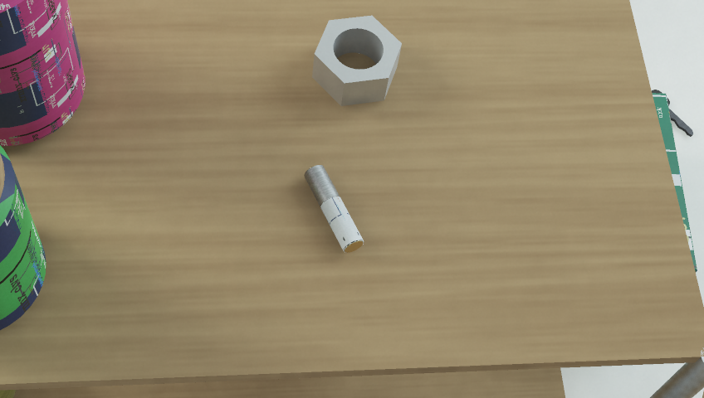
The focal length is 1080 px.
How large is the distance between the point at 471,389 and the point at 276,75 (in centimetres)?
28.1

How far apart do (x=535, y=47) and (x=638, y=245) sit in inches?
4.76

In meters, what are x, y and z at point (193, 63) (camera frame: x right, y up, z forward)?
(-0.080, 0.069, 0.544)

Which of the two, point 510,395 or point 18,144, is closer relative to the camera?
point 18,144

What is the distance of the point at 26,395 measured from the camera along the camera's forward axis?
2.262 feet

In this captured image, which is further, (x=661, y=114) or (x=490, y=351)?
(x=661, y=114)

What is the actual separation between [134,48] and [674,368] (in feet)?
1.422

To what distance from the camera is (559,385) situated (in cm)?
72.3

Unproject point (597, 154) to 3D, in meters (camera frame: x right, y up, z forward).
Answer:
(0.123, 0.022, 0.539)

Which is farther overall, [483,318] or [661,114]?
[661,114]

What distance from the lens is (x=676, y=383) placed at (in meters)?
0.520

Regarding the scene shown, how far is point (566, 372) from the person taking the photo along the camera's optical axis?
73.6cm

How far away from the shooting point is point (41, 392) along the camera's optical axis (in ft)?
2.267

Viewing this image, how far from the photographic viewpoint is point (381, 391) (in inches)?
27.97

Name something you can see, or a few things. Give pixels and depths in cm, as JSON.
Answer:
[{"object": "nut", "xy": [363, 42], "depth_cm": 54.8}, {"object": "battery", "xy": [334, 209], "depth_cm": 50.0}]

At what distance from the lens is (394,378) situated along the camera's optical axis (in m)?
0.716

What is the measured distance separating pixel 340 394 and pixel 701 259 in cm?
28.8

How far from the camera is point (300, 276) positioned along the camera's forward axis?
493 mm
